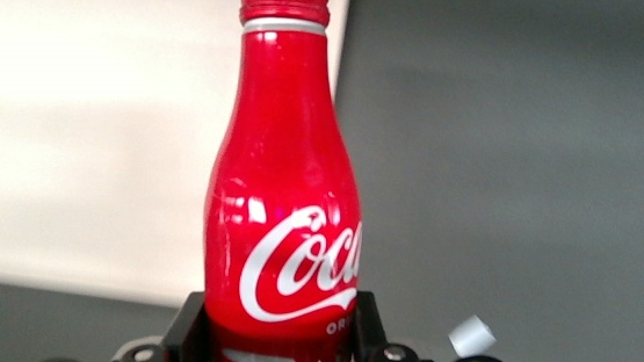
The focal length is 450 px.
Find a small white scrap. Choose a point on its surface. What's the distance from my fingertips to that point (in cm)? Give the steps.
Where the fingertips would meet: pixel (275, 314), depth ≈ 15.5 cm
Small white scrap: pixel (470, 335), depth ≈ 32.9 cm
Forward = object depth - fingertip depth = 32.9 - 15.5 = 17.4 cm
Right of the fingertips ≈ 13.3 cm
Down from the fingertips ≈ 7.7 cm
Distance = √(forward² + right² + down²) = √(17.4² + 13.3² + 7.7²) = 23.2 cm
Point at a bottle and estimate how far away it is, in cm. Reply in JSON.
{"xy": [281, 201], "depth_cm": 12.2}
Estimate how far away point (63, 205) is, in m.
0.317
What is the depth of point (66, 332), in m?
0.333
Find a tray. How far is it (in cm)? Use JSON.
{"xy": [91, 102], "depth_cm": 30.5}
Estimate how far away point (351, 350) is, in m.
0.137
